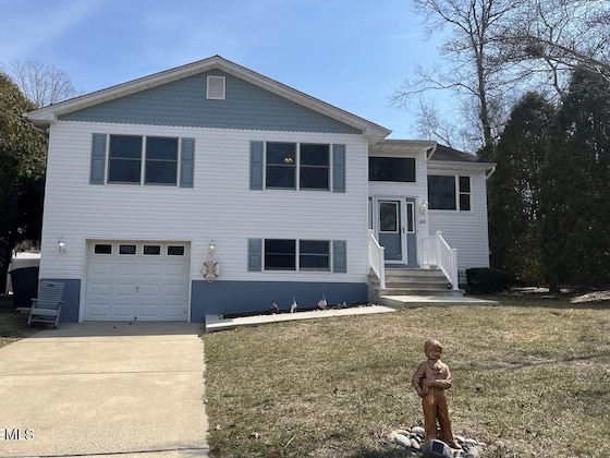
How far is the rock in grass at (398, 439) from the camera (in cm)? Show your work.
Edges: (388, 436), (411, 445)
Physical size ≈ 19.8 cm
Size in the image = √((411 - 388)² + (445 - 436)²) = 25 px
Focal length ≈ 540 px
Distance from the camera = focal length · physical size / size in the image = 540 · 19.8 / 25 = 427.7 cm
